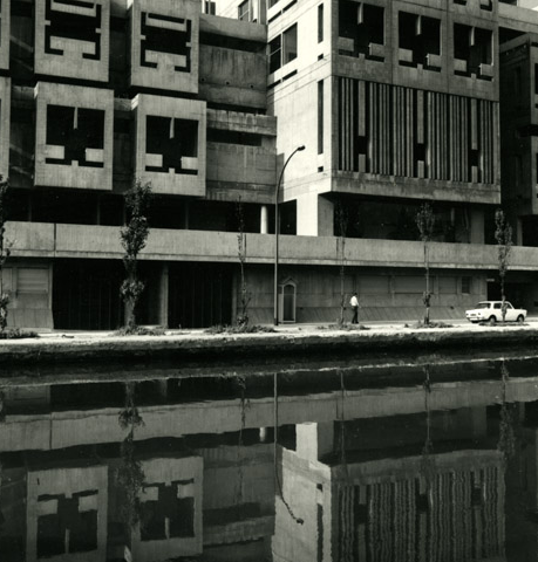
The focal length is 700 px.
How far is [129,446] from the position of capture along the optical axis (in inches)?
468

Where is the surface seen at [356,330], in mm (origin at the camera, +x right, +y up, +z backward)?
(4018, -2268, -32391)

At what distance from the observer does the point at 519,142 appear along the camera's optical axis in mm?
51252

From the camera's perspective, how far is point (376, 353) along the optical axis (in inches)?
1127

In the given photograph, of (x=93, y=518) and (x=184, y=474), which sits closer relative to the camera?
(x=93, y=518)

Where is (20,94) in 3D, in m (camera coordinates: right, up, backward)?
(-13.92, 10.47, -38.92)

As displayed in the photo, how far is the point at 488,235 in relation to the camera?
5187 cm

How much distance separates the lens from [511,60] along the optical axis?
51.8m

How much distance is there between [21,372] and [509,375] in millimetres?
15049

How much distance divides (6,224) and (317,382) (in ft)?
63.0

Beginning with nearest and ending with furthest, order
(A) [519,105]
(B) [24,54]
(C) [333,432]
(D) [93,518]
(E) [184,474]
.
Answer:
(D) [93,518] → (E) [184,474] → (C) [333,432] → (B) [24,54] → (A) [519,105]

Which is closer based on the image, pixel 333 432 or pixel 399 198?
pixel 333 432

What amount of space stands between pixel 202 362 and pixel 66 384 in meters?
6.48

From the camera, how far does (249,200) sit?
44.8 metres

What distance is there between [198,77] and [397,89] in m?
12.7

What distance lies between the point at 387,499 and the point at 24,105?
36.0 metres

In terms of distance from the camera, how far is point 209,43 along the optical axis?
154 ft

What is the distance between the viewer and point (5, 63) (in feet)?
126

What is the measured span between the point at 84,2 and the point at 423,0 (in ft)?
69.4

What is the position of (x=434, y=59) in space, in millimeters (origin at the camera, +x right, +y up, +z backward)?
(10578, 14212, -44559)

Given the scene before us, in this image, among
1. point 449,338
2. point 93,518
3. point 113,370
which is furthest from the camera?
point 449,338

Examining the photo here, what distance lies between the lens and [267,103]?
4798 centimetres

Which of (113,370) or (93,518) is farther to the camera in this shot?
(113,370)
